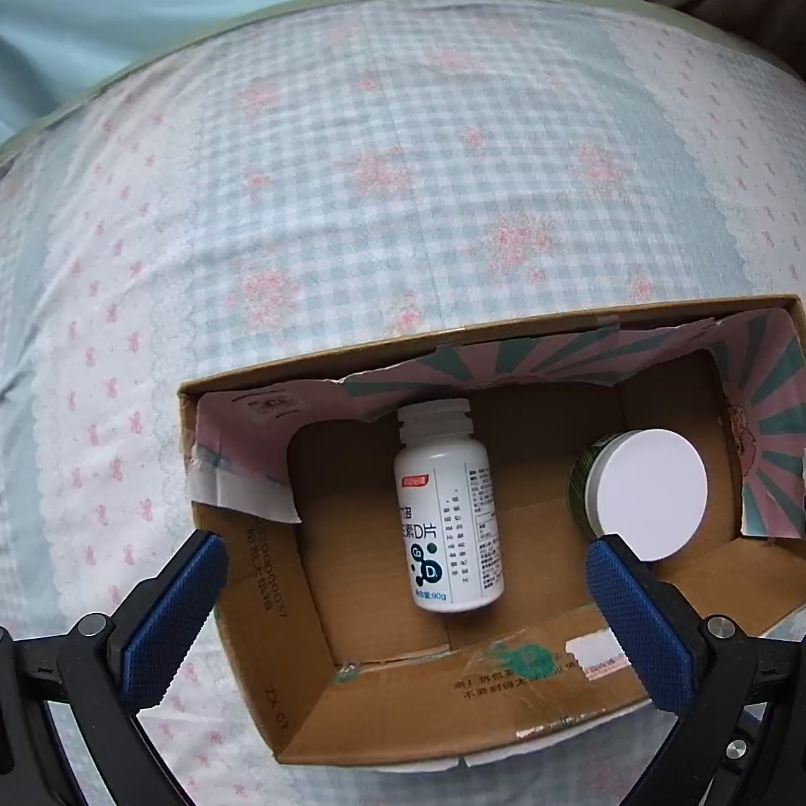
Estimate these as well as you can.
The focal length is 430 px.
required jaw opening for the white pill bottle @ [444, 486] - 0.046 metres
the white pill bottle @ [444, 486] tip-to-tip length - 0.105 metres
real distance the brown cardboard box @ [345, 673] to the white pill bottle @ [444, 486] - 0.132 metres
